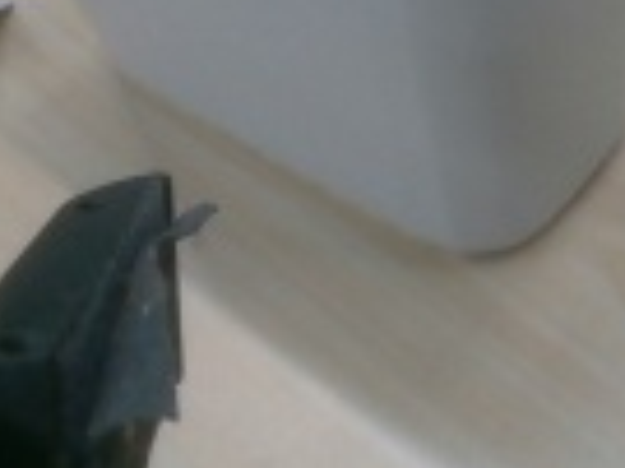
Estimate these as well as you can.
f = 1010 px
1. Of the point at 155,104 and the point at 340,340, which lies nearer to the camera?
the point at 340,340
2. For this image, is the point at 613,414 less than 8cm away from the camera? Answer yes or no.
no
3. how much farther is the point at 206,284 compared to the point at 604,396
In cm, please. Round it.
4cm
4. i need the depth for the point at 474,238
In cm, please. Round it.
22cm
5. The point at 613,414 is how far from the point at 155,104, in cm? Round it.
15cm
